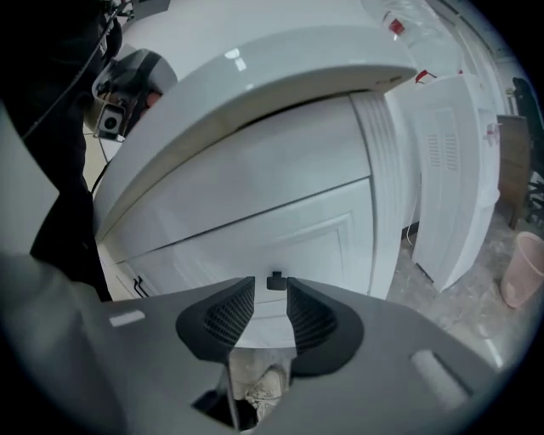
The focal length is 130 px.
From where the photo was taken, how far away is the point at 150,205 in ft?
0.46
